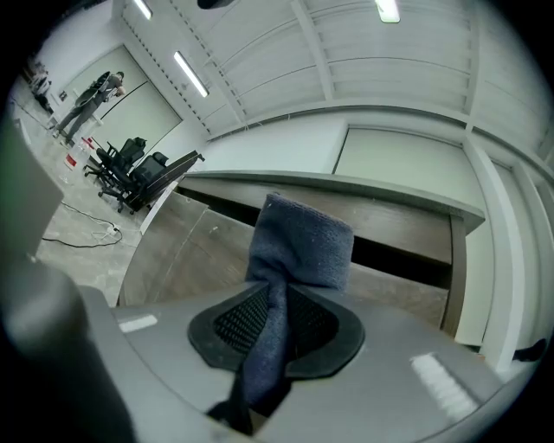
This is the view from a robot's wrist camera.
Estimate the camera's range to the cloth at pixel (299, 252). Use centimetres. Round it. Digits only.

9

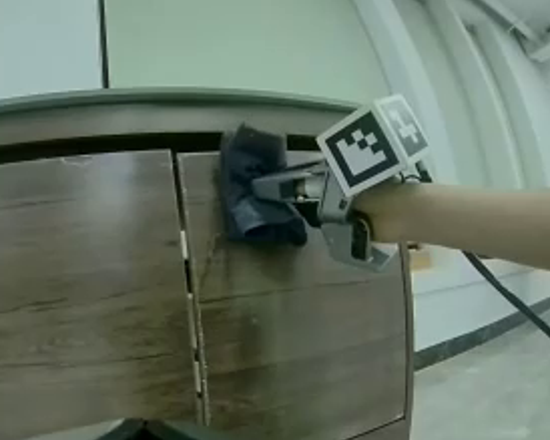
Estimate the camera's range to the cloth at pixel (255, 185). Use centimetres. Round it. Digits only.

39

